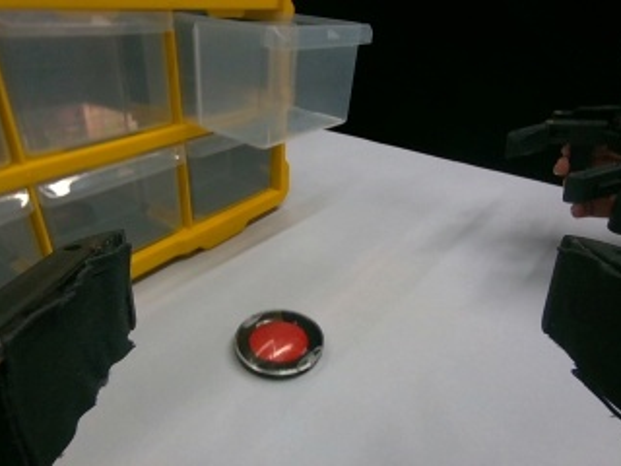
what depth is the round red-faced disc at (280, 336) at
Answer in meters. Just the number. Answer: 0.295
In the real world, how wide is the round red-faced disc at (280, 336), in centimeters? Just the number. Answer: 5.8
